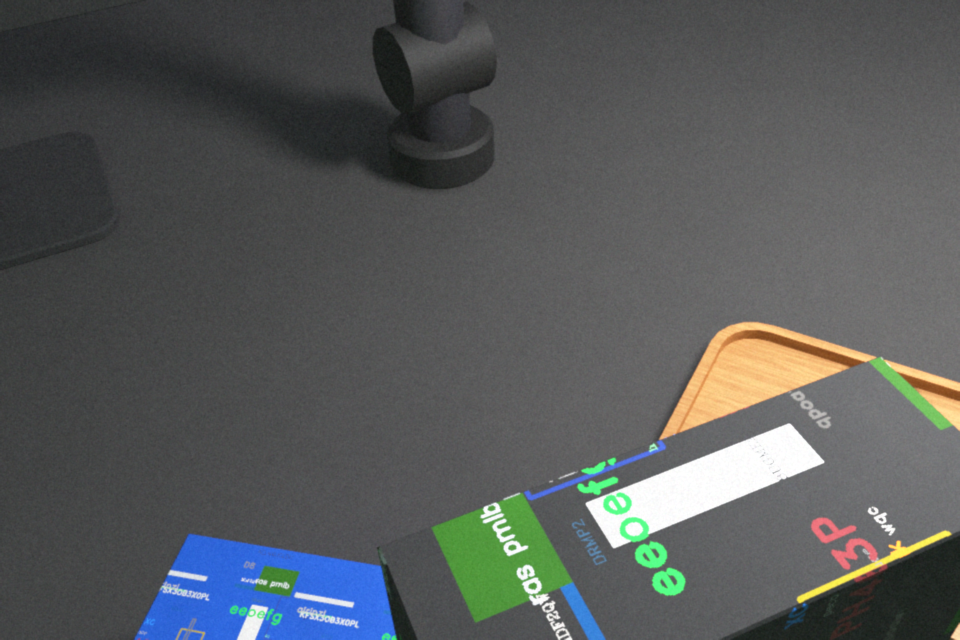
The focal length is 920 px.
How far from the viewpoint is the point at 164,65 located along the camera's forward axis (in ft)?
3.062

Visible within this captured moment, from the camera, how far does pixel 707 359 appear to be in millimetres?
584

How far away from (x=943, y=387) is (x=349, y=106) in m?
0.555

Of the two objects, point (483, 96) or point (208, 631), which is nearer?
point (208, 631)

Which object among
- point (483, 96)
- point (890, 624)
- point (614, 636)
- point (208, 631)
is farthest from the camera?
point (483, 96)

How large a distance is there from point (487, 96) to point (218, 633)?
592 millimetres

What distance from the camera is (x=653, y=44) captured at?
921 millimetres

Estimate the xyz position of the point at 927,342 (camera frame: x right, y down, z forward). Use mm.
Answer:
(293, 15, 603)

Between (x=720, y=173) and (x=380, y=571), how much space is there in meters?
0.479

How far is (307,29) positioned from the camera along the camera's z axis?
97.9 cm

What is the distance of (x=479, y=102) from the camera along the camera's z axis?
2.797 feet

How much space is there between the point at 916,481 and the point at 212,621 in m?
0.286

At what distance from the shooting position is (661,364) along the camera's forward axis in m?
0.598

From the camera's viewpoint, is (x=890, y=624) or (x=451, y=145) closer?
(x=890, y=624)

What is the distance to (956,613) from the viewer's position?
11.44 inches

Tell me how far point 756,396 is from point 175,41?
0.721 meters

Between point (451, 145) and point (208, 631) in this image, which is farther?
point (451, 145)

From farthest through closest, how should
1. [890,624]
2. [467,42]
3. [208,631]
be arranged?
[467,42] > [208,631] > [890,624]

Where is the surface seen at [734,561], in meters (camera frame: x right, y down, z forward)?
(0.067, 0.064, 0.243)

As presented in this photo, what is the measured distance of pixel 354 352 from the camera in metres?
0.619

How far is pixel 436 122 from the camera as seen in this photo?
728 millimetres

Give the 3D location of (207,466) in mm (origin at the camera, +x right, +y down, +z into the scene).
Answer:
(-163, 88, 553)

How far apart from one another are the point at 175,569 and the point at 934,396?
0.446 meters
